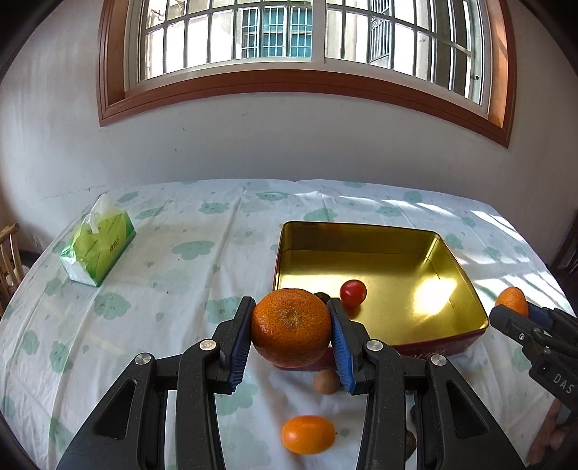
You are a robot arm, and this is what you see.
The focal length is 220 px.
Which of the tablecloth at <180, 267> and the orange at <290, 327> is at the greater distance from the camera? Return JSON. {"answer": "tablecloth"}
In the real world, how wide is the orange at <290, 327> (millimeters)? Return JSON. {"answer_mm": 37}
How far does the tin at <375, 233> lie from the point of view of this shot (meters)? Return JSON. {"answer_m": 0.297}
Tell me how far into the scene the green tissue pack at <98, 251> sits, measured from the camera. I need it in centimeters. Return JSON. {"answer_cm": 24.1}
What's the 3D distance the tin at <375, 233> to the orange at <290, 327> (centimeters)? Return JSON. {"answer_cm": 24.3}
